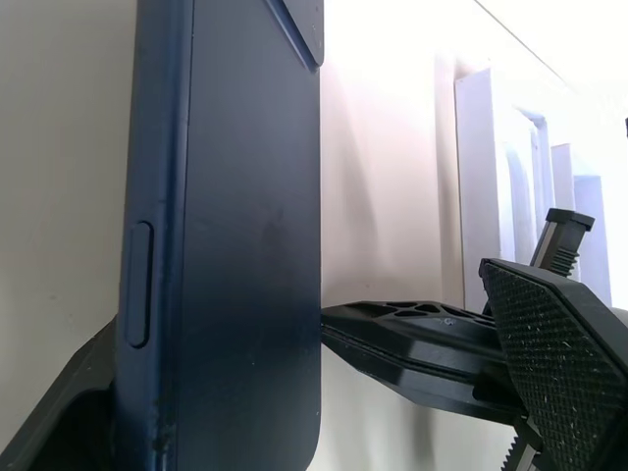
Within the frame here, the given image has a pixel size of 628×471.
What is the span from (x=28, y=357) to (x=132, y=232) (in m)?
0.050

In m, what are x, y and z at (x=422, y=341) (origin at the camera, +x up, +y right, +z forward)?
(-0.029, 0.030, 0.108)

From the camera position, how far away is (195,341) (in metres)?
0.062

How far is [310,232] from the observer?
0.116 meters

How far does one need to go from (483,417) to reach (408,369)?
0.089ft

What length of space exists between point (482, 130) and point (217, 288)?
193mm

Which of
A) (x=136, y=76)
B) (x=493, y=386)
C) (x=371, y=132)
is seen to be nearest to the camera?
(x=136, y=76)

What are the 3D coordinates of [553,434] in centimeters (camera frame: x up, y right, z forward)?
(-3.6, 4.4, 7.0)

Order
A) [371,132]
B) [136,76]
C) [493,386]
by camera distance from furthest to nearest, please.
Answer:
[371,132] > [493,386] > [136,76]

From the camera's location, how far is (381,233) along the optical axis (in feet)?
0.544

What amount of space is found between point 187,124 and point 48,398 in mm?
49

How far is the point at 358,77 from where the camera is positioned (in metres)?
0.160

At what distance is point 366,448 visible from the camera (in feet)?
0.465

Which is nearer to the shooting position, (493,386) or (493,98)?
(493,386)

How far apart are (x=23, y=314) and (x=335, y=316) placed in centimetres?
8.0

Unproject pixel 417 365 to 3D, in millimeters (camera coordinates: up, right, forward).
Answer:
(-36, 29, 108)

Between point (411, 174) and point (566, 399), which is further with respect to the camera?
point (411, 174)

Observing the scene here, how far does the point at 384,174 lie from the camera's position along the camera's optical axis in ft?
0.551

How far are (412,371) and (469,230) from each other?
128 mm

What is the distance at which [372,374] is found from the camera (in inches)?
4.52

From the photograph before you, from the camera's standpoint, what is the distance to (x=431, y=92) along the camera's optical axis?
0.206m

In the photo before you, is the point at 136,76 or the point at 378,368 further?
the point at 378,368

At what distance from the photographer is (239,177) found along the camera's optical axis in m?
0.075
